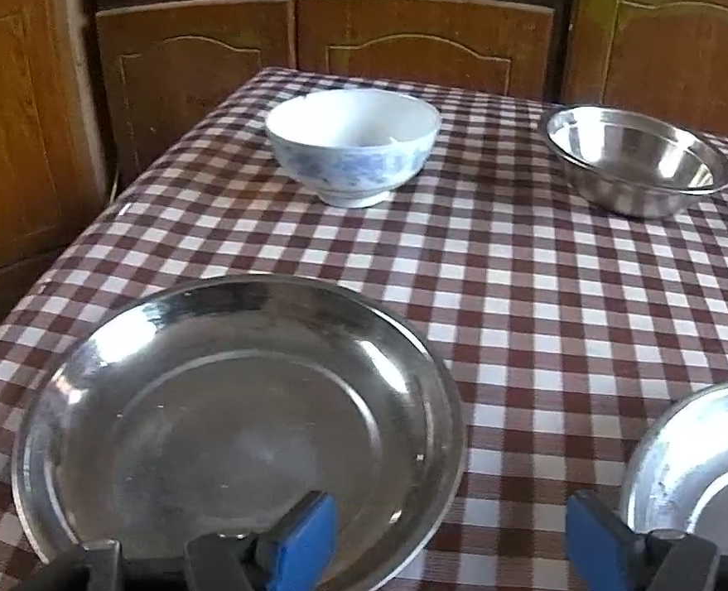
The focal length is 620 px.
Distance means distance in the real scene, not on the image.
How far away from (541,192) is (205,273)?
270mm

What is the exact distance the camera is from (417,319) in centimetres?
36.5

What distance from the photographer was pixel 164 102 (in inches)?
38.30

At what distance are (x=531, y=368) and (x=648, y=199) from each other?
0.646 feet

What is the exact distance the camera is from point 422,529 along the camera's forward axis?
226 millimetres

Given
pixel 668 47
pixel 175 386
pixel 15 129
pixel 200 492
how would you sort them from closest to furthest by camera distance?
1. pixel 200 492
2. pixel 175 386
3. pixel 668 47
4. pixel 15 129

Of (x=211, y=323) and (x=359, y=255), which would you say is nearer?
(x=211, y=323)

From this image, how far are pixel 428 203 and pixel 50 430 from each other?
1.032 feet

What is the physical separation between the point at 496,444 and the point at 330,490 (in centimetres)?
8.4

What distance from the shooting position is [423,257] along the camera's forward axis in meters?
0.414

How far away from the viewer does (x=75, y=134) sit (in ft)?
3.280

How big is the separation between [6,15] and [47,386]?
863 millimetres

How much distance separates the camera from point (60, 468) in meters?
0.258

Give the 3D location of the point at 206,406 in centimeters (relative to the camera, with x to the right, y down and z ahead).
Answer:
(-8.3, 5.6, 30.9)

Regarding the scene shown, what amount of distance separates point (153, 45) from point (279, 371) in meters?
0.803

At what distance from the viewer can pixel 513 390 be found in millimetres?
318

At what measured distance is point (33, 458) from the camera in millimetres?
253

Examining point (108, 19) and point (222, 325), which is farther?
point (108, 19)

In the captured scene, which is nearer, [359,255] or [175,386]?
[175,386]

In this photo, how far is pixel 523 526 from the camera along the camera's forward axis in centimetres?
24.9

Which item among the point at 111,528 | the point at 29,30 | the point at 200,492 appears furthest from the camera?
the point at 29,30

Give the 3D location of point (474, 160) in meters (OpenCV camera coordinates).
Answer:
(0.095, -0.120, 0.531)

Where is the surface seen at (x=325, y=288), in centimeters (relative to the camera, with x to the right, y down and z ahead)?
(-2.1, -0.4, 34.4)
